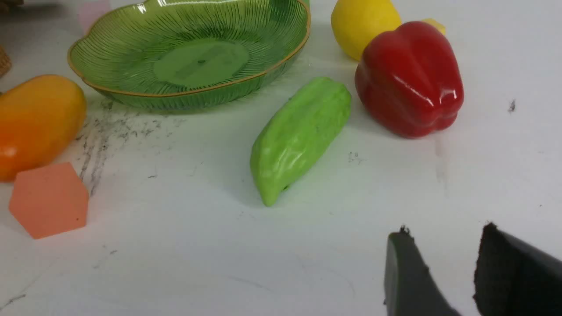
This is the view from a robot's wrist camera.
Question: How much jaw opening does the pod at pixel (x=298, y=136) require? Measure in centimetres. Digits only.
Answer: 4.5

